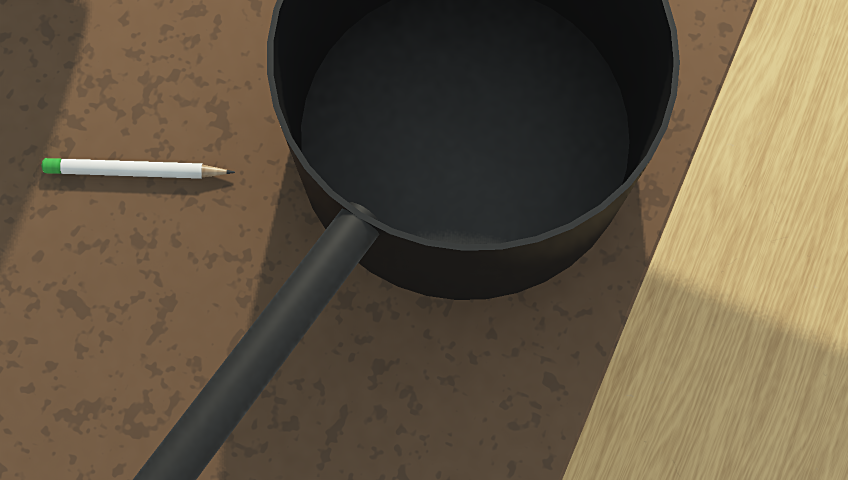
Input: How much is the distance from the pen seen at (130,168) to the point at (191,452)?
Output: 22.5 cm
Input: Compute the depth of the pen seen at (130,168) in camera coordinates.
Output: 68.3 cm
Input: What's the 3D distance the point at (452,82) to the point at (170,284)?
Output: 19.8 cm
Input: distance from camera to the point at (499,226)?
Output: 67.9 cm
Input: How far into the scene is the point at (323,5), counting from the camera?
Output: 65.9 cm
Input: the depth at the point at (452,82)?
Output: 70.3 cm
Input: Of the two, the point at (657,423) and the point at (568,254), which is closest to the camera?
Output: The point at (568,254)
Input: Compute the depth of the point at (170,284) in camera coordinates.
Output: 67.4 cm
